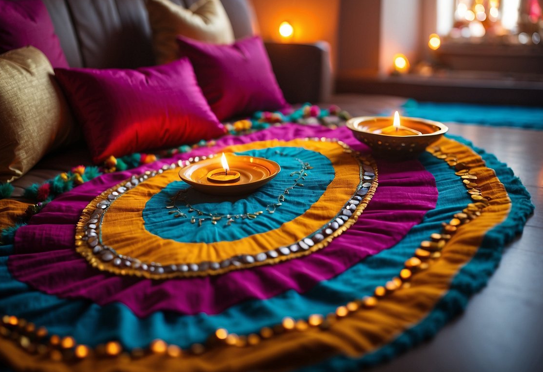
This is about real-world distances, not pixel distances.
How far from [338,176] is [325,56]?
1205mm

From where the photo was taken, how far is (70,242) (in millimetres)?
843

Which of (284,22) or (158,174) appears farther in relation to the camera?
(284,22)

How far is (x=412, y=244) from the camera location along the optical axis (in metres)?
0.80

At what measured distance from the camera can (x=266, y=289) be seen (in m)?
0.69

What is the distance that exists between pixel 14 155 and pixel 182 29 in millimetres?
894

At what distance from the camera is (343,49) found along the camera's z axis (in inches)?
119

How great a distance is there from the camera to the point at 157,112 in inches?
53.4

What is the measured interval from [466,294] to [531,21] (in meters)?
2.79

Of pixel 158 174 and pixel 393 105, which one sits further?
pixel 393 105

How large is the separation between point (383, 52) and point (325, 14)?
44 cm

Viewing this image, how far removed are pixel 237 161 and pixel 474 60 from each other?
8.28 ft

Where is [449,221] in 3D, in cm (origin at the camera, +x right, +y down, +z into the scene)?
(33, 7, 86)

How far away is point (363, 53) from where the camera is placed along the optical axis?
116 inches

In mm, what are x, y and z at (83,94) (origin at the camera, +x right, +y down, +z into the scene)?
(-534, -261, 1288)

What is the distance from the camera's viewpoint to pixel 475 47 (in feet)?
9.89

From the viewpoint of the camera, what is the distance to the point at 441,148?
1.29 metres

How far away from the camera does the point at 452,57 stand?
3.11 meters

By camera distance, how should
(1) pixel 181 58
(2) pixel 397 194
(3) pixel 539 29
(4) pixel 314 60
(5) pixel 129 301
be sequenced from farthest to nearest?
1. (3) pixel 539 29
2. (4) pixel 314 60
3. (1) pixel 181 58
4. (2) pixel 397 194
5. (5) pixel 129 301

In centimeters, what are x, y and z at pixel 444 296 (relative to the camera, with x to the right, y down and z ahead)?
(24, 15, 64)

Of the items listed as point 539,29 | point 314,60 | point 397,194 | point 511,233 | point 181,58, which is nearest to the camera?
point 511,233

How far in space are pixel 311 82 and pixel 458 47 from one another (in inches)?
58.8

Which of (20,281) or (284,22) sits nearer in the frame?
(20,281)
